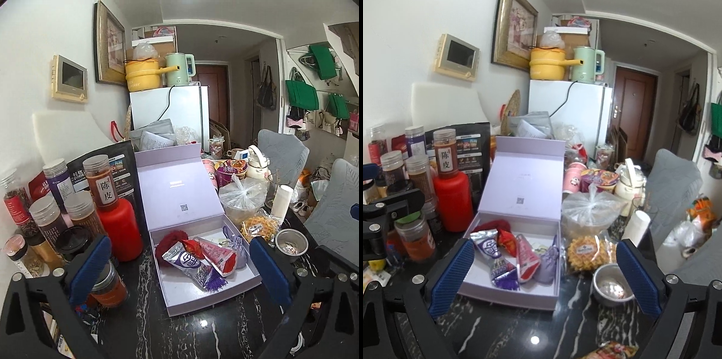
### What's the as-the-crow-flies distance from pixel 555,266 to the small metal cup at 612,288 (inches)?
5.6

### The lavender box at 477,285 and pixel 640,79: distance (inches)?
162.4

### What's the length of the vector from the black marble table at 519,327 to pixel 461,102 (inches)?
29.6

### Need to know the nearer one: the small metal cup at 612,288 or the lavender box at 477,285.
lavender box

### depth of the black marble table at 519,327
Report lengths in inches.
10.0

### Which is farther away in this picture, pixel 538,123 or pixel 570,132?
pixel 570,132

